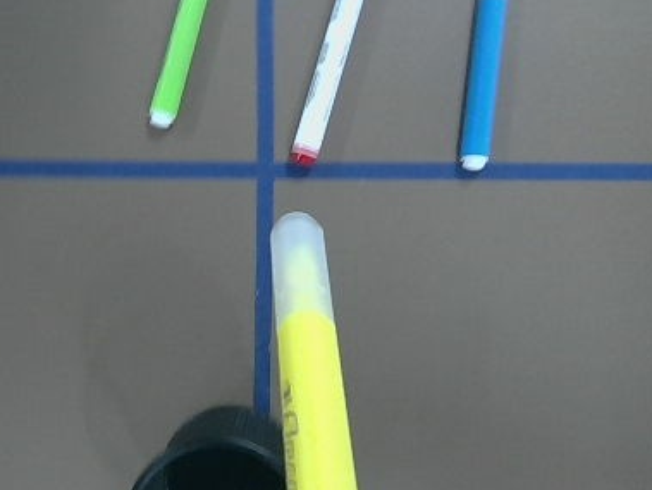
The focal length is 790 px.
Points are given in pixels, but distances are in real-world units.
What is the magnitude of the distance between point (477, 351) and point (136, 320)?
7.98 inches

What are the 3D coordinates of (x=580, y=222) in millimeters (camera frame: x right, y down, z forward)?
(150, -13, 479)

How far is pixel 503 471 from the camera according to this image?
0.475m

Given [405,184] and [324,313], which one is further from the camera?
[405,184]

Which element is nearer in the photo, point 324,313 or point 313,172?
point 324,313

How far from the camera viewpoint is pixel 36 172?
46.3cm

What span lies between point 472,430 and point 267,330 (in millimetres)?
135

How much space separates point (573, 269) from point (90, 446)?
0.305 metres

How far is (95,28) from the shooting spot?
18.34 inches

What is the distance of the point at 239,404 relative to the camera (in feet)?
1.535

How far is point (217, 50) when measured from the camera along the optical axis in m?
0.470

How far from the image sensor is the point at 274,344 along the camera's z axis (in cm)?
47.2

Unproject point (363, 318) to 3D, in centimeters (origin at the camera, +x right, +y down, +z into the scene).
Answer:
(2.2, 4.4, 47.2)

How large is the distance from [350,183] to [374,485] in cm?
18.0

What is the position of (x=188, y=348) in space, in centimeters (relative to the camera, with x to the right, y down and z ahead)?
(-8.2, 6.1, 46.7)

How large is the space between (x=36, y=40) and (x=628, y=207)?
364 millimetres

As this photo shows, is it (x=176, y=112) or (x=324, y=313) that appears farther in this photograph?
(x=176, y=112)

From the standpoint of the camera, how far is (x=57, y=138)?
464mm

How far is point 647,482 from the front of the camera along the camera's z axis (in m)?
0.480

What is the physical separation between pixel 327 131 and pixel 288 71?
43 mm

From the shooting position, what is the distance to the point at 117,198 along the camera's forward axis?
0.466 metres
